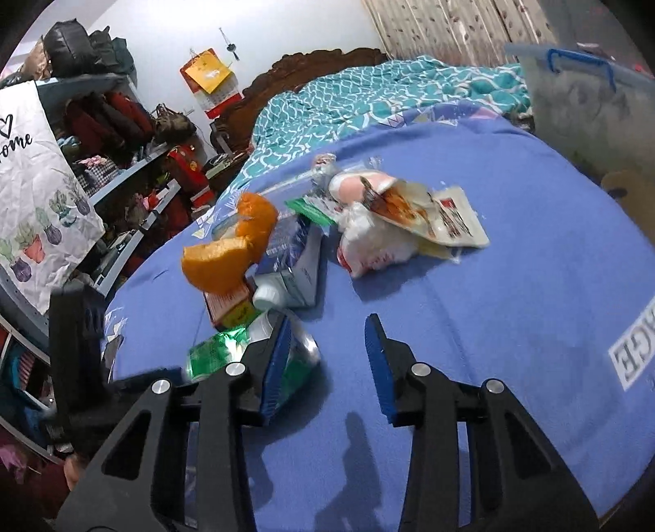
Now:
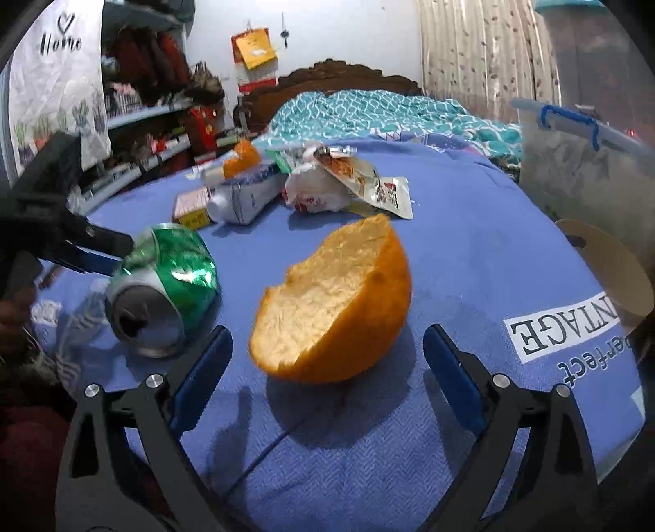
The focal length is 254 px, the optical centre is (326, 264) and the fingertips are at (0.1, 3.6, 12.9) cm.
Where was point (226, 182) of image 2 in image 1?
[265, 264]
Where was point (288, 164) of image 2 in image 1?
[322, 212]
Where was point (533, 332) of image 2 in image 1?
[629, 354]
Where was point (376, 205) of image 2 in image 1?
[451, 243]
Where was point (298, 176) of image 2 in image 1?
[357, 242]
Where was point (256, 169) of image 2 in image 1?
[287, 230]
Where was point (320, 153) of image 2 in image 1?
[370, 200]
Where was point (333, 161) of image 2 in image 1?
[387, 205]
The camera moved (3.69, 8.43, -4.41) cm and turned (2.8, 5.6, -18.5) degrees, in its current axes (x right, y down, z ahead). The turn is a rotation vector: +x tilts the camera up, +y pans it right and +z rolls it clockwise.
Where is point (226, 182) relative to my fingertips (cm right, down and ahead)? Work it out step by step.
Same point in image 1: (265, 264)
Lens distortion: too large to triangulate
Depth by eye ≈ 26.8 cm
Right of the camera ≈ -11.7 cm
Down from the camera ≈ -9.5 cm
From the fingertips = (right, down, depth) - fingertips = (-11.7, -9.5, 26.8) - (0.1, 3.6, 12.9) = (-11.8, -13.1, 13.9) cm
Is that point where the fingertips would close? no
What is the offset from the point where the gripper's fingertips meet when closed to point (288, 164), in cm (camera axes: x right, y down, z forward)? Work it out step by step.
Same point in image 1: (322, 212)
Lens distortion: too large to triangulate
Depth by eye ≈ 31.4 cm
Right of the camera ≈ -5.0 cm
Down from the camera ≈ -13.2 cm
From the fingertips = (right, down, depth) - fingertips = (-5.0, -13.2, 31.4) - (0.1, 3.6, 12.9) = (-5.1, -16.8, 18.5) cm
Is that point where the fingertips would close? no
